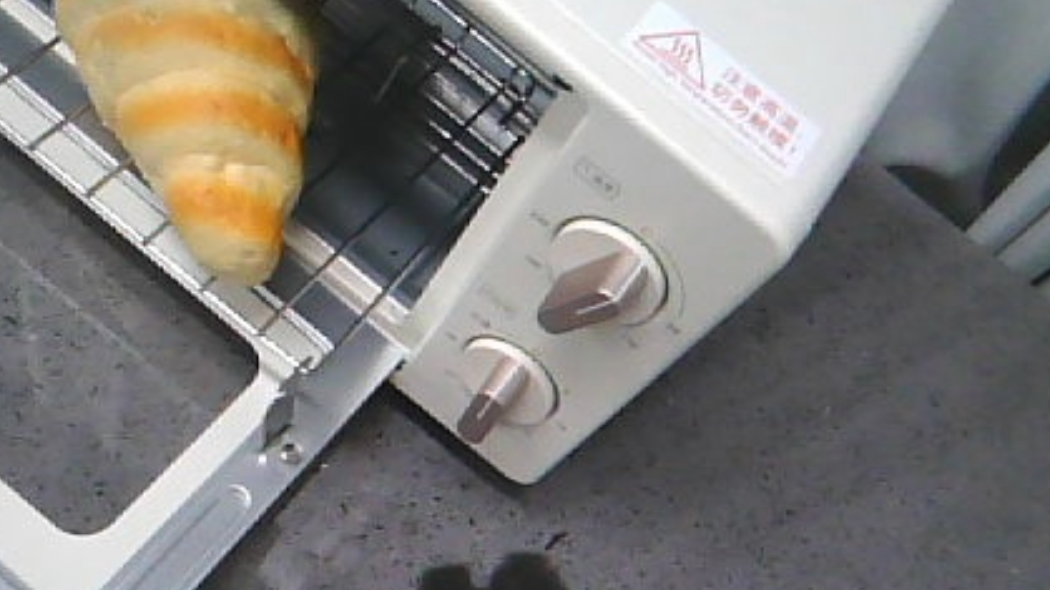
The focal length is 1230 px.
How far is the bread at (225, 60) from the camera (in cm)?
39.1
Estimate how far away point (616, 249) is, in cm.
33.1
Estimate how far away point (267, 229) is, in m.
0.37
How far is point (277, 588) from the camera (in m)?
0.42
